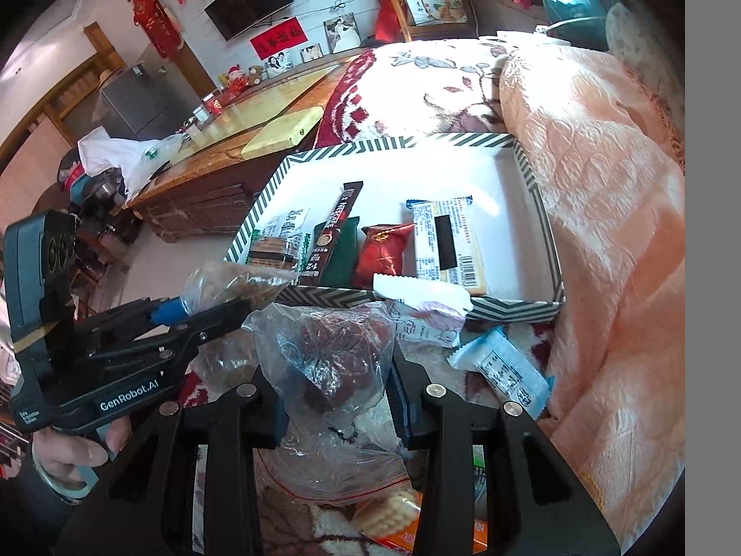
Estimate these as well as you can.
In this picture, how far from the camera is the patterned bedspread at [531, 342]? Measured from the camera, the patterned bedspread at [531, 342] is 16.7 centimetres away.
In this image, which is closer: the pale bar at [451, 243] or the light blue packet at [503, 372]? Of the pale bar at [451, 243] and the light blue packet at [503, 372], nearest the camera position is the light blue packet.
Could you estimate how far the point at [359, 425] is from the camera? The camera sees the point at [359, 425] at a depth of 17.1 centimetres.
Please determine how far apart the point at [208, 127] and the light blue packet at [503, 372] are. The point at [208, 127] and the light blue packet at [503, 372] sit about 150.3 centimetres from each other.
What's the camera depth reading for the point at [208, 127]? The camera depth at the point at [208, 127] is 108.7 centimetres.
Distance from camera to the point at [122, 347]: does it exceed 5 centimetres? Yes.
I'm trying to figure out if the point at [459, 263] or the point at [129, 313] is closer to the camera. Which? Measured from the camera, the closer of the point at [459, 263] and the point at [129, 313] is the point at [129, 313].
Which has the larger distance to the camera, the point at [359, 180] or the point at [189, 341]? Of the point at [359, 180] and the point at [189, 341], the more remote from the camera is the point at [359, 180].
